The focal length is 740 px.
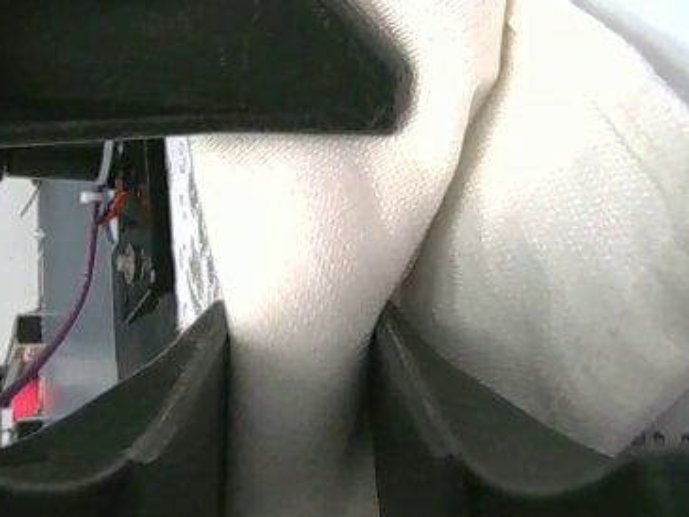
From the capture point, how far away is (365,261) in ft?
0.412

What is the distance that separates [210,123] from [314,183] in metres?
0.020

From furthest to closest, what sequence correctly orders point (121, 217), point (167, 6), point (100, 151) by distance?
1. point (121, 217)
2. point (100, 151)
3. point (167, 6)

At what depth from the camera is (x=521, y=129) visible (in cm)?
12.1

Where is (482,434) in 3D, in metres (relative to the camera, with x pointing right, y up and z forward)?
(0.015, -0.019, 0.083)

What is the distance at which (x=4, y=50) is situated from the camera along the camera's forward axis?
0.111m

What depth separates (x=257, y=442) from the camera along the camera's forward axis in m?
0.127

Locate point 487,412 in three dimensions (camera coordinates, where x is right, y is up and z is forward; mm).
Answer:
(17, -18, 90)

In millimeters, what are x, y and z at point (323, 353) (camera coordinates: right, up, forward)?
(-4, -16, 125)

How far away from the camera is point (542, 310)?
11.8 centimetres

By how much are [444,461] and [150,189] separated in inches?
11.41

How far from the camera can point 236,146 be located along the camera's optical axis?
12.8 cm

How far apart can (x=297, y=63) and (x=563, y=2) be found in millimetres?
42

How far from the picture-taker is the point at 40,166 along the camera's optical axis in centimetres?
35.1

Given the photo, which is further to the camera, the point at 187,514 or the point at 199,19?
the point at 199,19

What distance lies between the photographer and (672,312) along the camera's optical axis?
0.098 m

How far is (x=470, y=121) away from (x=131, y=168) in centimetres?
27.1

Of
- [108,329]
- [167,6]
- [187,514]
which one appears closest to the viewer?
[187,514]

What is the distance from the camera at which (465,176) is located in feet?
0.434

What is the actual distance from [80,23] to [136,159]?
25.8 cm

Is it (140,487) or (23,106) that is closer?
(140,487)

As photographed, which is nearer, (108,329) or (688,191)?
(688,191)
